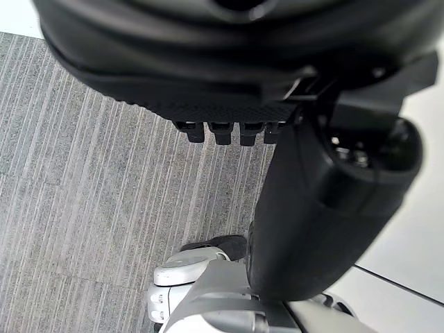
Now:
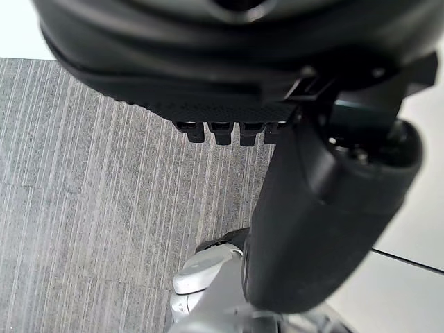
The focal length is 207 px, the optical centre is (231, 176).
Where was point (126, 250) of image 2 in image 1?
[106, 249]
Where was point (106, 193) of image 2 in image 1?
[88, 188]
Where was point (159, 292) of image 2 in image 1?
[138, 293]
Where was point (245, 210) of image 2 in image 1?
[234, 215]
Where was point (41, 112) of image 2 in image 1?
[21, 93]
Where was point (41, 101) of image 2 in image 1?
[21, 81]
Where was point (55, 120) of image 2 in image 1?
[36, 103]
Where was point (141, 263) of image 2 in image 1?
[121, 263]
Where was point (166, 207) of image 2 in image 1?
[152, 206]
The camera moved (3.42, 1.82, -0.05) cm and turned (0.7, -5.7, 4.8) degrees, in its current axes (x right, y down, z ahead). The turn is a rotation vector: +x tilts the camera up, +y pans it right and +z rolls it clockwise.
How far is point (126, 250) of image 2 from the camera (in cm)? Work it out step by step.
Match in image 1: (106, 249)
Lens distortion: small
Corrected for the turn = (106, 249) rotated by (-0.7, 5.7, -4.8) degrees = (138, 257)
Parallax in x = 138 - 126 = 12 px
Pixels from centre = 138 - 231 = -93 px
Depth = (focal length * move right - pixels from centre * move ahead) / parallax = (207 * 3.42 - (-93) * (-0.05)) / 12 = (707.94 - 4.65) / 12 = 703.29 / 12 = 58.6 cm
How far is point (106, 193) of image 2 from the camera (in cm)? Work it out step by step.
Match in image 1: (88, 188)
Lens distortion: small
Corrected for the turn = (88, 188) rotated by (-0.7, 5.7, -4.8) degrees = (118, 200)
Parallax in x = 118 - 106 = 12 px
Pixels from centre = 118 - 231 = -113 px
Depth = (focal length * move right - pixels from centre * move ahead) / parallax = (207 * 3.42 - (-113) * (-0.05)) / 12 = (707.94 - 5.65) / 12 = 702.29 / 12 = 58.5 cm
